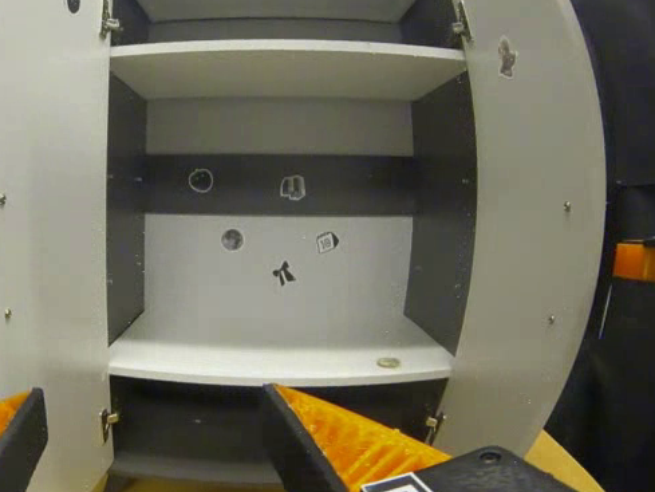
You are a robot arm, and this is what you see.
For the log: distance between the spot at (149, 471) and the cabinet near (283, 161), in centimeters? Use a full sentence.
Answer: The cabinet near (283, 161) lies at a distance from the spot at (149, 471) of about 59.7 cm.
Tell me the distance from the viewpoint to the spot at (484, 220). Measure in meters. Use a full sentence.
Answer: From the lens, the spot at (484, 220) is about 0.509 m away.
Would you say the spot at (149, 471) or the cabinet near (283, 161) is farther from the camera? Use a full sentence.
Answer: Between the spot at (149, 471) and the cabinet near (283, 161), the greater distance from the camera belongs to the cabinet near (283, 161).
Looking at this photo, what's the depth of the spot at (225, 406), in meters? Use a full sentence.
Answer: The spot at (225, 406) lies at roughly 0.754 m from the camera.
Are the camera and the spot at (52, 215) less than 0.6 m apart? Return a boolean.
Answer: true
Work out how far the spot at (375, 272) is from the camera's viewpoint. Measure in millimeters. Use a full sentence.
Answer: The distance from the camera to the spot at (375, 272) is 784 mm.
